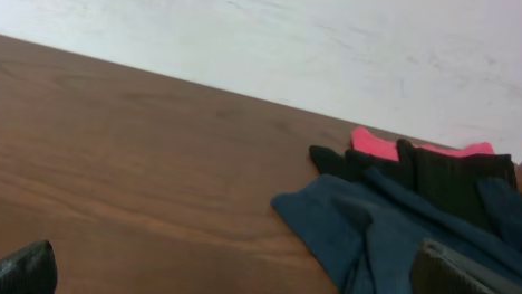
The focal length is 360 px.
Question: So is the navy garment at (361, 224) left of the fingers, or right of them?
A) left B) right
Answer: B

Question: 500 mm forward along the gripper axis — would that still leave it short of the navy garment at (361, 224)?
A) No B) Yes
Answer: A

